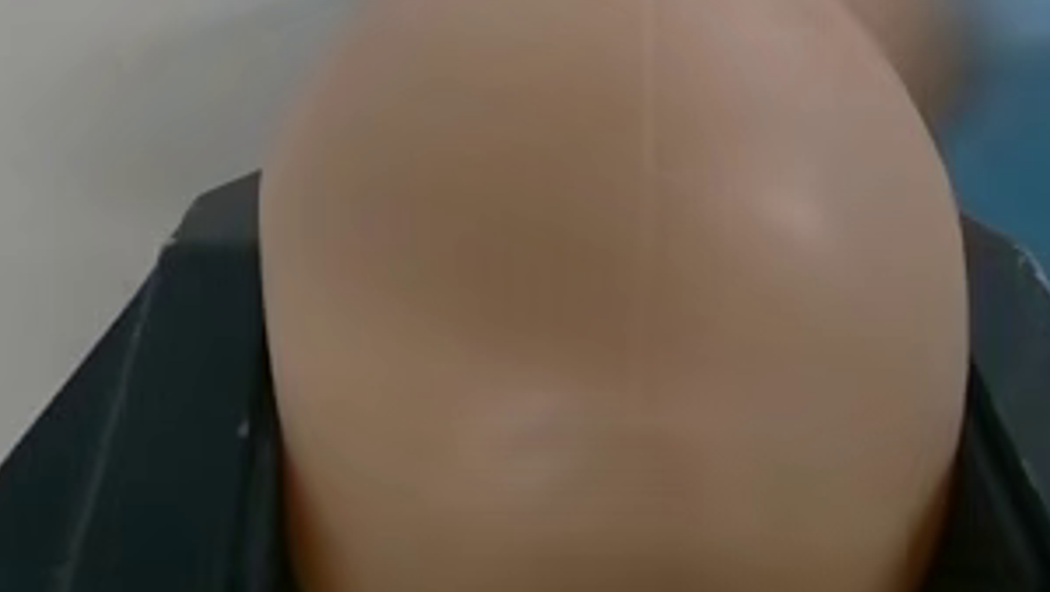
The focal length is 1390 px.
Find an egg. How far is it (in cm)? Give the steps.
Location: (617, 250)
Endpoints: (271, 341), (964, 341)
Span in pixels = 964 − 271 = 693 px
Physical span ≈ 3.2 cm
Distance = focal length × physical span ÷ span in pixels = 1390 × 3.2 ÷ 693 = 6.4 cm
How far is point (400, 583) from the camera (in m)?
0.065
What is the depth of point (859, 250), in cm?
6.3
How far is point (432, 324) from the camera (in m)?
0.063
